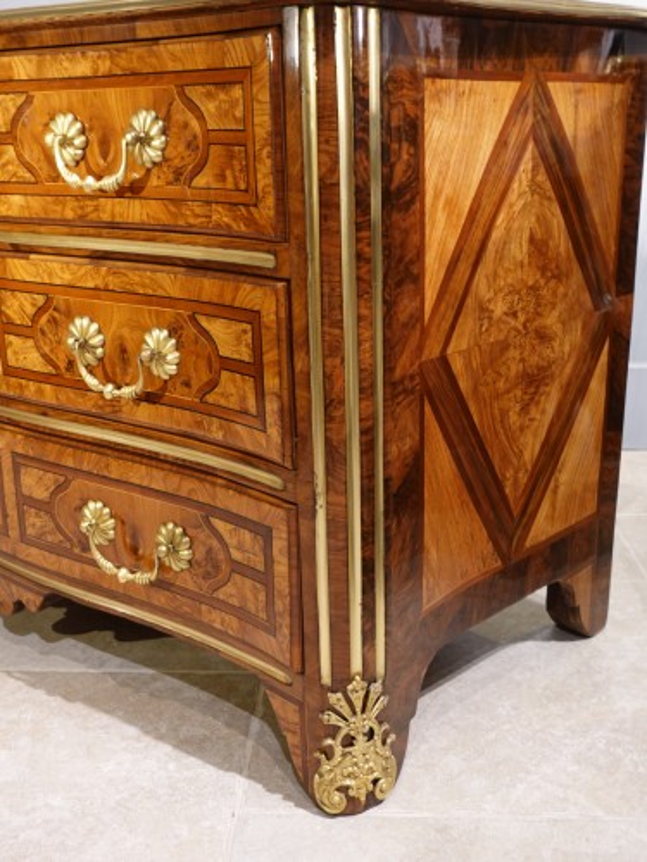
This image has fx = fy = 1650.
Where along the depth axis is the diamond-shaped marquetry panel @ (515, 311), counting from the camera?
That's 175.9 cm.
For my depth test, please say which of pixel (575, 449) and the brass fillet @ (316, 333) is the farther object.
Looks like pixel (575, 449).
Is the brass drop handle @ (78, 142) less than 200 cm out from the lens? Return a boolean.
true
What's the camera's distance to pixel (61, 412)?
It's roughly 182.7 cm from the lens.
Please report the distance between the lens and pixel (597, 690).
I'd estimate 192.6 cm.
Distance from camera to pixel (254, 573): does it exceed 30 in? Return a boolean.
true
